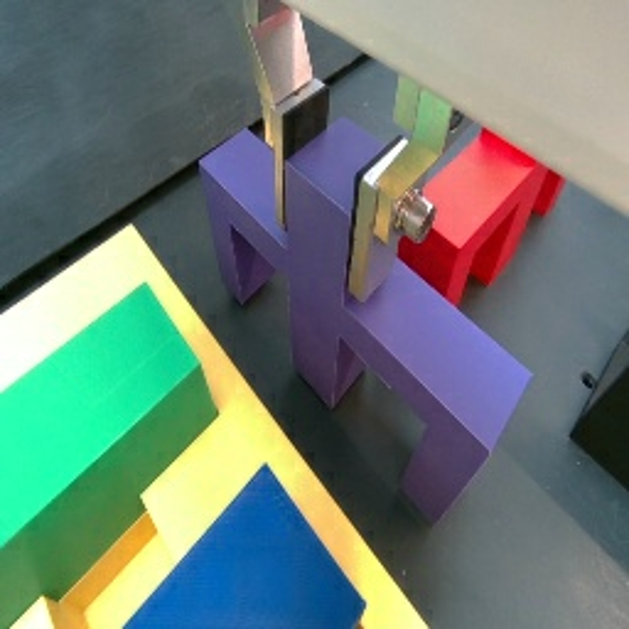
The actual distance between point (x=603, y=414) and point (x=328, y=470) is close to 0.127 m.
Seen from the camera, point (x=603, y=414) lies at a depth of 0.172 m.
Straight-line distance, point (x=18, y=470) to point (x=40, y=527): 0.014 m.
